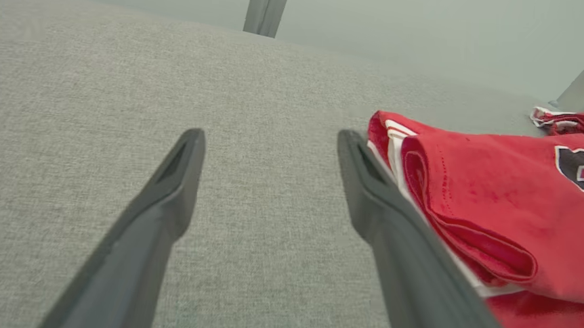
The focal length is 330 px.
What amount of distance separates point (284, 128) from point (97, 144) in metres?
0.14

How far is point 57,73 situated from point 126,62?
5.5 cm

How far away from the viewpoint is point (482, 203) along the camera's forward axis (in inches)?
9.34

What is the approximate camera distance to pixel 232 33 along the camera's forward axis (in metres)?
0.38

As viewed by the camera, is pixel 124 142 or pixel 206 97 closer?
pixel 124 142

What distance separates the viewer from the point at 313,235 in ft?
0.69

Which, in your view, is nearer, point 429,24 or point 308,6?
point 308,6

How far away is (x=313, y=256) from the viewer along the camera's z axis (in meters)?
0.20

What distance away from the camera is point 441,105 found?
1.323 ft

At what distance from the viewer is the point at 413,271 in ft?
0.23

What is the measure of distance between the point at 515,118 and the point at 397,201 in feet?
1.55

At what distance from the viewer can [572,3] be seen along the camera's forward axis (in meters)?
0.83

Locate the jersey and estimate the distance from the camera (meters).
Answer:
(507, 206), 0.241 meters

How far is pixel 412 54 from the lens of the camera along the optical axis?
2.746ft

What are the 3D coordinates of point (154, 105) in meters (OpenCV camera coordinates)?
(-0.104, -0.044, 0.241)

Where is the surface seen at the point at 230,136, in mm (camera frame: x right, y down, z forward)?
(-45, -21, 245)

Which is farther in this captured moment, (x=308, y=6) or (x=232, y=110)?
(x=308, y=6)

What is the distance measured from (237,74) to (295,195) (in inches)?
5.72
